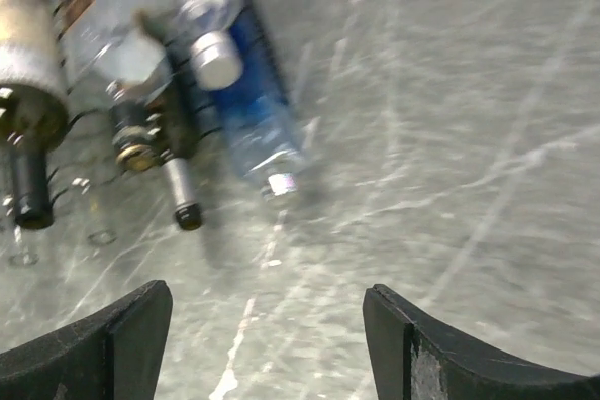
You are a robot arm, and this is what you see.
Compared to 1.5 centimetres, is the dark bottle at pixel (30, 182) wider? Yes
What's the camera's distance to the dark bottle at pixel (30, 182)? About 34.8 centimetres
